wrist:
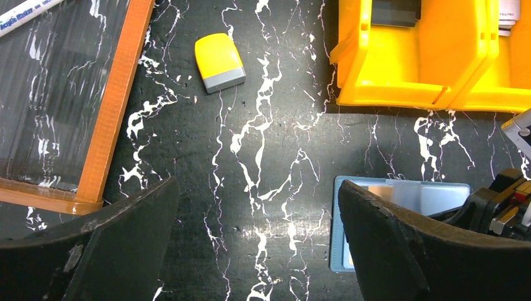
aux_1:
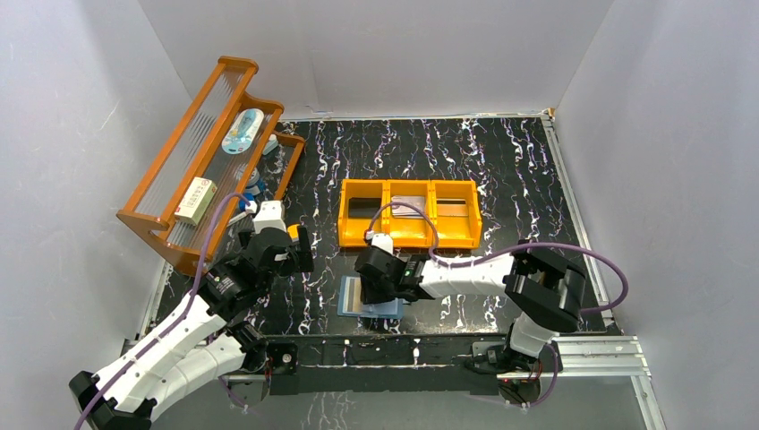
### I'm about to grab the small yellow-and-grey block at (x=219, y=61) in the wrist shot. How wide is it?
4 cm

